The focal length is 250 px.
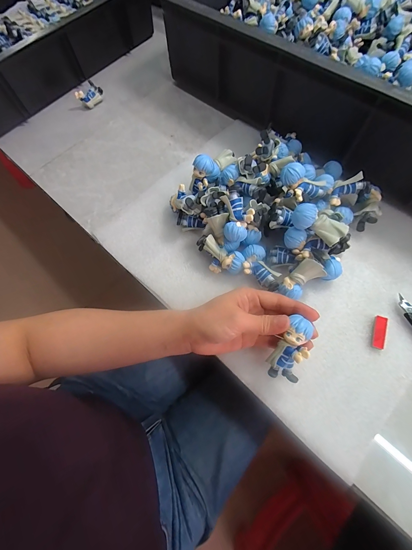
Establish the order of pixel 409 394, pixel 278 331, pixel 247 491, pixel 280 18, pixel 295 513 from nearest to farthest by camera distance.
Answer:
pixel 278 331, pixel 409 394, pixel 280 18, pixel 295 513, pixel 247 491

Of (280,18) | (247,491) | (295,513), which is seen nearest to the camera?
(280,18)

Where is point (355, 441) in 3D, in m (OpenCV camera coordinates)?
(0.149, 0.166, 0.248)

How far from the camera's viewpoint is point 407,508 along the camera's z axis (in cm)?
23.1

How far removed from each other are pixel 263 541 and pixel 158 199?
0.93 meters

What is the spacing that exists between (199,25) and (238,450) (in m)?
0.65

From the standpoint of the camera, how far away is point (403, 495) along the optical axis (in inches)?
9.19

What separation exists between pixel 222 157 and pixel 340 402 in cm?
34.0

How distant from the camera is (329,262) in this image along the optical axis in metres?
0.29

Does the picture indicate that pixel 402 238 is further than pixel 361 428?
Yes

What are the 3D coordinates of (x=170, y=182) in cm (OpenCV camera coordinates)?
(-5.4, -14.1, 38.1)

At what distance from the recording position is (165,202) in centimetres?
36.6

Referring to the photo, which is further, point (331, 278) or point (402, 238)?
point (402, 238)

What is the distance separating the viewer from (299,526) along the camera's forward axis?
656mm

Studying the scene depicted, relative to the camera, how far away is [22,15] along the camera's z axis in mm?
542

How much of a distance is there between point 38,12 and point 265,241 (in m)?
0.72

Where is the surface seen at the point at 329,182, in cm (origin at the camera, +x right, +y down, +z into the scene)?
(15.5, -11.6, 31.2)

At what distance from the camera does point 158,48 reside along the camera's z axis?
0.54 m

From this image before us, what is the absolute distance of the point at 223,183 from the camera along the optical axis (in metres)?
0.33

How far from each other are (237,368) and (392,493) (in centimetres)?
17.9

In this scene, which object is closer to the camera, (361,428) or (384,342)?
(361,428)

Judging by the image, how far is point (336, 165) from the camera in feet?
1.16

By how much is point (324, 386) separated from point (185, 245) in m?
0.23
